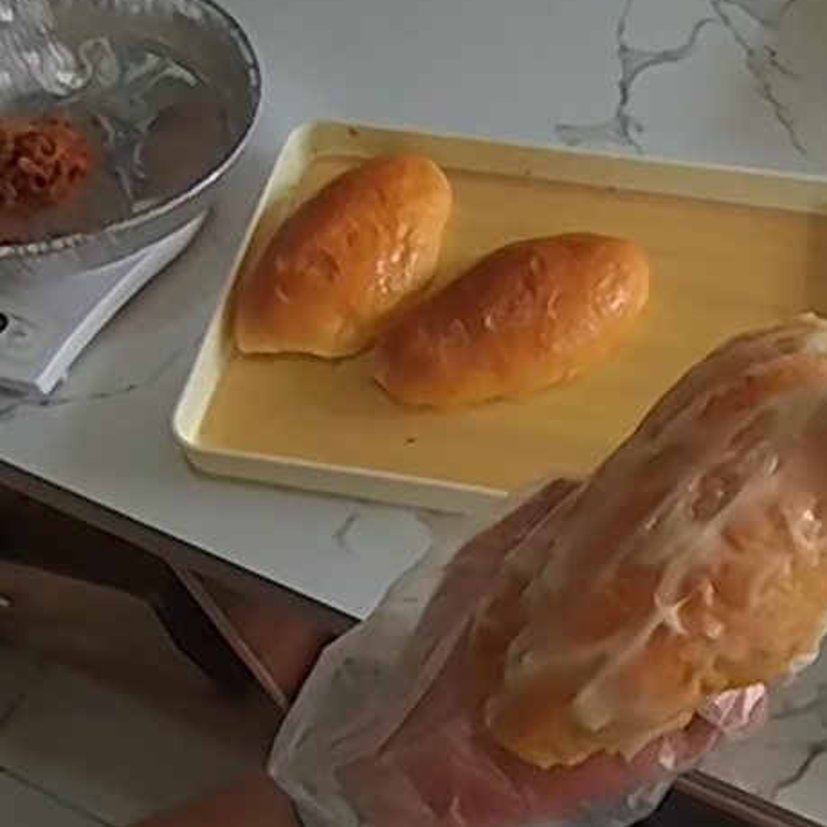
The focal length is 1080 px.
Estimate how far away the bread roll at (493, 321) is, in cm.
57.3
